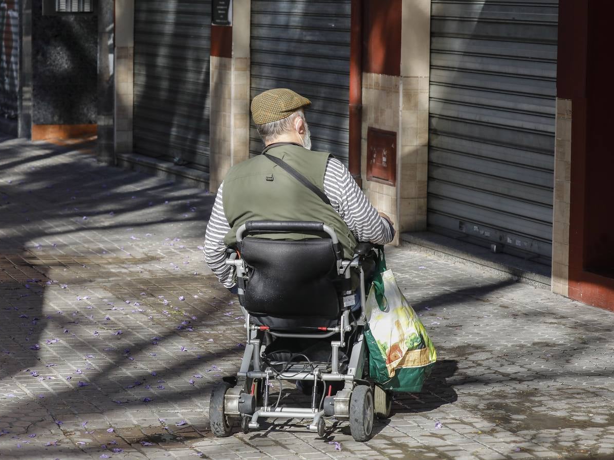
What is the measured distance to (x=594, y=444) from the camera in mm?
10967

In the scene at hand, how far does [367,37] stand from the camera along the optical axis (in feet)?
74.8

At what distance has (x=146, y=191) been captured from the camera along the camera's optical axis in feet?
97.8

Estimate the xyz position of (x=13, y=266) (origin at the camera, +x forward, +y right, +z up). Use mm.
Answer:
(20224, -2591, -319)

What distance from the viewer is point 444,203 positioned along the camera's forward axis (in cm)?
2180

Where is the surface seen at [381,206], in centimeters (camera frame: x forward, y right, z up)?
(2253, 74, 23)

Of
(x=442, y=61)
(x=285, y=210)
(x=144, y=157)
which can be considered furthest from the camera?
(x=144, y=157)

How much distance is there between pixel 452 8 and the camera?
21.1 m

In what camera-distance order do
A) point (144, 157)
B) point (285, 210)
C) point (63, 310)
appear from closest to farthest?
point (285, 210)
point (63, 310)
point (144, 157)

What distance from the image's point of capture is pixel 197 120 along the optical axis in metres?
31.5

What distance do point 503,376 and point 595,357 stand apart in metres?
1.08

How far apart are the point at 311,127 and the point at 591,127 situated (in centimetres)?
919

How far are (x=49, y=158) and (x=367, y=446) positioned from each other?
26.2 m

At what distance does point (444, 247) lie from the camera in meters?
20.9

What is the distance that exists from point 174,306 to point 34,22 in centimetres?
2364

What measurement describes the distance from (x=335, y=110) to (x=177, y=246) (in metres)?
3.39

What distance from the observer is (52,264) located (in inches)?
805

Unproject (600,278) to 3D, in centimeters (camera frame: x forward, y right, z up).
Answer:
(1707, 219, -36)

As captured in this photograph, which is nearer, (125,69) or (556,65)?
(556,65)

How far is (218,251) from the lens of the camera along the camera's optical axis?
446 inches

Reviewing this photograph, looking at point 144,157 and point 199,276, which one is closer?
point 199,276

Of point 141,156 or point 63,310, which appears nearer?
point 63,310

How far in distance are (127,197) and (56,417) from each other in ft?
55.4
